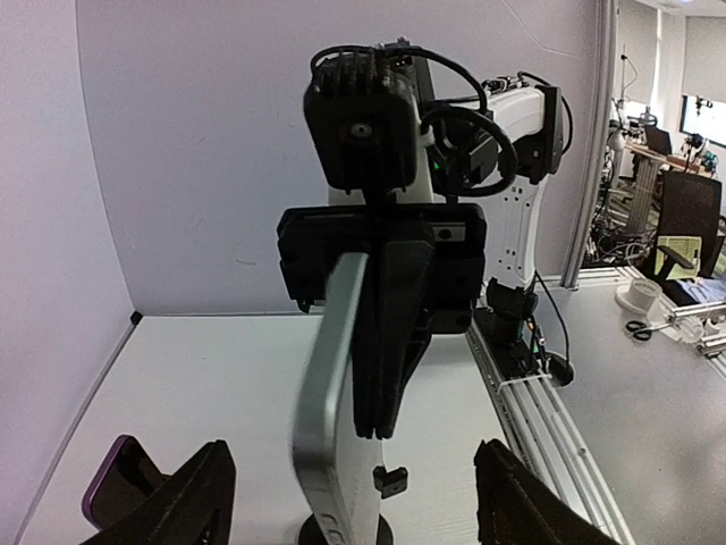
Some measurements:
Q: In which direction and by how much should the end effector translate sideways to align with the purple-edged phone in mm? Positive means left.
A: 152
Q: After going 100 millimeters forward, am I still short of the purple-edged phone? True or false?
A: False.
